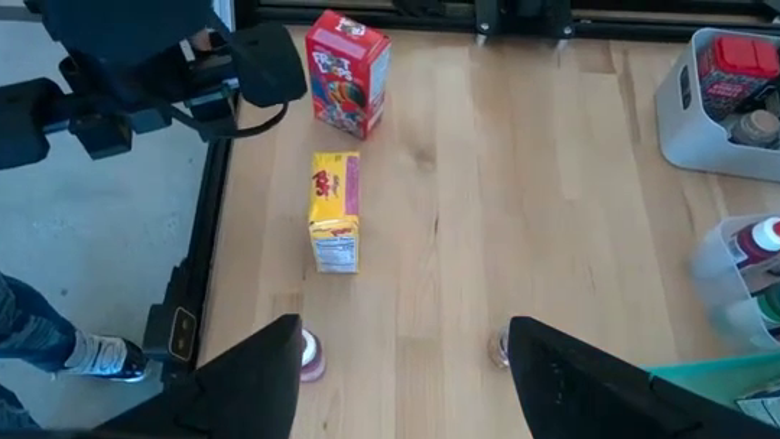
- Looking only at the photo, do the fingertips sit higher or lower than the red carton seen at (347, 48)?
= lower
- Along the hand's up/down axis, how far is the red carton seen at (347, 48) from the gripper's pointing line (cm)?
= up by 8.4
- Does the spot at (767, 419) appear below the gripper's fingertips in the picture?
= yes
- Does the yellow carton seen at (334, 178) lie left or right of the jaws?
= left
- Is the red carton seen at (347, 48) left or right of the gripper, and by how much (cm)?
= left by 2.9
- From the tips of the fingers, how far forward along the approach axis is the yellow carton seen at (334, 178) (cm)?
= 28.7
